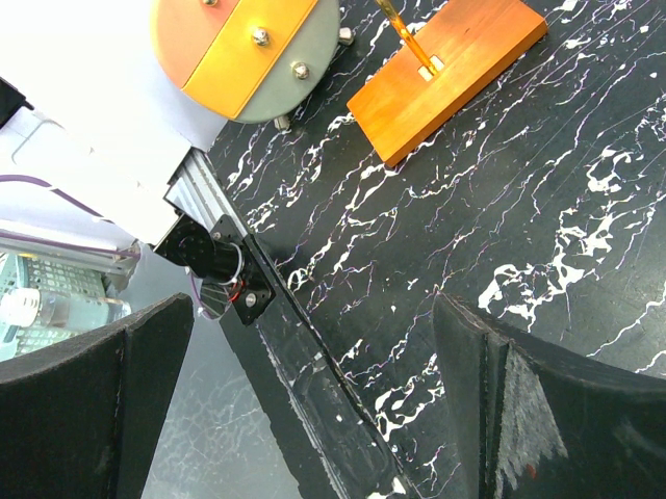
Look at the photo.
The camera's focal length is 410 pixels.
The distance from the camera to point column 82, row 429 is 0.080 m.
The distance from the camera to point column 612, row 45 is 0.373 m.
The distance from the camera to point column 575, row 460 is 0.067 m.
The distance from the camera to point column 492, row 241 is 0.398 m.
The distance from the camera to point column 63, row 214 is 0.763 m.
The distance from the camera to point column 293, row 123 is 0.635 m.
